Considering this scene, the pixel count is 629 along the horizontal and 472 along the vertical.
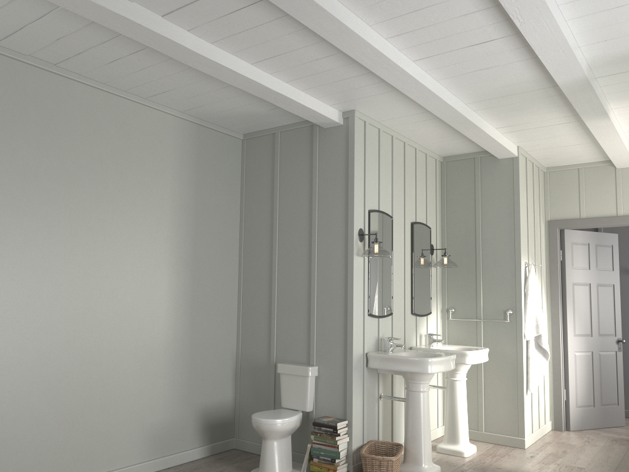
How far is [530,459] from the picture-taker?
478 cm

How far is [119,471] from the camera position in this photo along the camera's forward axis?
3748 millimetres

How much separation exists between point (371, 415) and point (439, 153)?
8.93 feet

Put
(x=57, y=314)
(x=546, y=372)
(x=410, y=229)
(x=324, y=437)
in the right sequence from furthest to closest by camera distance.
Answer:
1. (x=546, y=372)
2. (x=410, y=229)
3. (x=324, y=437)
4. (x=57, y=314)

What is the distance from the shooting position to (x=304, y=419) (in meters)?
4.36

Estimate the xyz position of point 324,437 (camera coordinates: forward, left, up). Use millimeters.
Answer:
(4026, -73, -1466)

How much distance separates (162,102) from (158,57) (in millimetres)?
818

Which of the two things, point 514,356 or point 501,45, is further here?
point 514,356

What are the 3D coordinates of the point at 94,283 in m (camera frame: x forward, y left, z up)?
(3.68, 1.50, -0.32)

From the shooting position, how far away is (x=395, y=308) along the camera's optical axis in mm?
4764

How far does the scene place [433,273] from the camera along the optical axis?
5.51 m

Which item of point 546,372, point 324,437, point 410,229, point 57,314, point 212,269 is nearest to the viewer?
point 57,314

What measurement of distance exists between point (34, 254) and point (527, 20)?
121 inches

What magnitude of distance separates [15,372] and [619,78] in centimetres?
425

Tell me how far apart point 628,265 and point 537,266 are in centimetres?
187

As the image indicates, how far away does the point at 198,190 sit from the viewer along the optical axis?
4548mm

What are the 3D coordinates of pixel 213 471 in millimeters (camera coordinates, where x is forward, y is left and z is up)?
(4091, 757, -1767)

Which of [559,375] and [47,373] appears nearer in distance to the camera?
[47,373]

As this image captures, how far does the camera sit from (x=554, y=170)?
20.3 feet

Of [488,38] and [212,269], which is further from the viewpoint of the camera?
[212,269]

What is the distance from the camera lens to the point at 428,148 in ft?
18.0

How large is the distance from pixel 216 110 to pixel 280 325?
182 cm

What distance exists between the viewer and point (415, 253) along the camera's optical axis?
5153 millimetres
